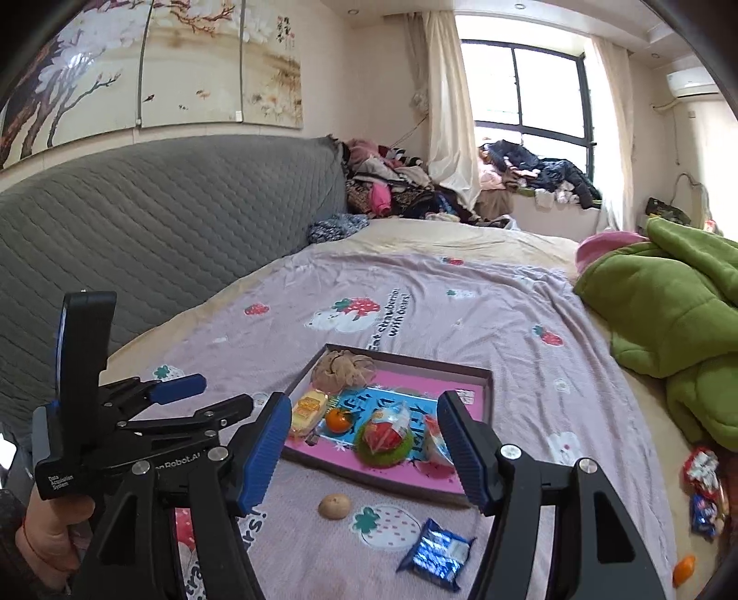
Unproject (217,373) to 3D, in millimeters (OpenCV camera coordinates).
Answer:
(-289, 98, 491)

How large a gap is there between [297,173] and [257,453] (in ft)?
4.86

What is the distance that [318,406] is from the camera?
39.4 cm

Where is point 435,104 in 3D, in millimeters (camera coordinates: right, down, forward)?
(594, -1882, 1855)

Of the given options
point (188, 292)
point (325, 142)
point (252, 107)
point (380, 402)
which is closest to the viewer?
point (380, 402)

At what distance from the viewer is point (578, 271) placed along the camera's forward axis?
66.2 centimetres

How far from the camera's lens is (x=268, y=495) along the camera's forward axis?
11.31 inches

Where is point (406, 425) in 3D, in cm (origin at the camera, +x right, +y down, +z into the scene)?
(4.9, 12.5, 32.7)

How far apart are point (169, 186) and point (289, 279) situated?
1.725 feet

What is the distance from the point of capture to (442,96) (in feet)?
5.87

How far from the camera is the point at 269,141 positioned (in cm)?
115.4

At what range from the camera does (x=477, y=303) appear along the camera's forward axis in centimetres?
64.3

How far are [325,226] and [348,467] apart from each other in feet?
4.09

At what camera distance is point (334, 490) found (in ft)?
0.97

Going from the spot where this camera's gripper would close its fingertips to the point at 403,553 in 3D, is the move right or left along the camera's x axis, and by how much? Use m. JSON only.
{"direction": "right", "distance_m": 0.037}

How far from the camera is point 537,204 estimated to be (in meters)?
2.16

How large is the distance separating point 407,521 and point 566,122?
3778 millimetres

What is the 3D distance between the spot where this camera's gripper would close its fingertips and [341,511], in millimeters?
210

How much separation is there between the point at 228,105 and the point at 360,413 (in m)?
1.47

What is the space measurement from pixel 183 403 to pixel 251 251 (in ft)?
2.50

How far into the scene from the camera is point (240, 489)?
62 mm

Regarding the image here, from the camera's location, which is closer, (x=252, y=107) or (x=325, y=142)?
(x=252, y=107)

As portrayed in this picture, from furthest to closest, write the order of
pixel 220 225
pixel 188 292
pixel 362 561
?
1. pixel 220 225
2. pixel 188 292
3. pixel 362 561

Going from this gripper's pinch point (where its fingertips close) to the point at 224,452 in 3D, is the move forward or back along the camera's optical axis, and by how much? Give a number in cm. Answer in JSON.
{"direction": "back", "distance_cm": 5.6}

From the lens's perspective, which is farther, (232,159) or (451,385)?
(232,159)

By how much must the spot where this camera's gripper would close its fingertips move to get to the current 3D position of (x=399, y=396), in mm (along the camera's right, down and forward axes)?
(51, 79, 303)

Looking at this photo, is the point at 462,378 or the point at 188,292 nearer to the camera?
the point at 462,378
